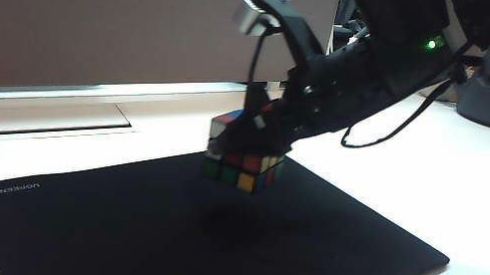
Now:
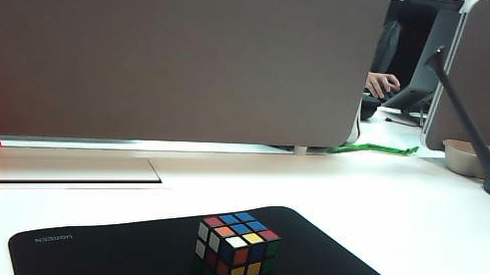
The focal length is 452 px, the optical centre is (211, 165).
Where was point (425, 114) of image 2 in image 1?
hidden
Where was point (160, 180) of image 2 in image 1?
[129, 124]
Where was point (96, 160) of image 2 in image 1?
[60, 108]
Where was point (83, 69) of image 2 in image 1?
[35, 9]
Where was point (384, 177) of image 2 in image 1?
hidden
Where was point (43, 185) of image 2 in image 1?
[5, 136]
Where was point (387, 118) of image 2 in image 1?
hidden
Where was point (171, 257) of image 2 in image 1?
[145, 198]
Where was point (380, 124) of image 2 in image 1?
hidden
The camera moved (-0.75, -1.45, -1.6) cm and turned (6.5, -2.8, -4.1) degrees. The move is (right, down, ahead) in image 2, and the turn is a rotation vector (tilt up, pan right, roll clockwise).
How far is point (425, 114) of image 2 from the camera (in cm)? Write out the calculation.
In image 1: hidden, so can't triangulate
Depth ≈ 129.2 cm
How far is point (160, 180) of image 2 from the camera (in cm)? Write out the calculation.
In image 1: (129, 124)
Lens distortion: small
Corrected for the turn = (129, 124) rotated by (-6.5, 2.8, 4.1) degrees = (153, 171)
Shift in y = 171 − 180 = -9 px, too small to triangulate
Depth ≈ 65.6 cm
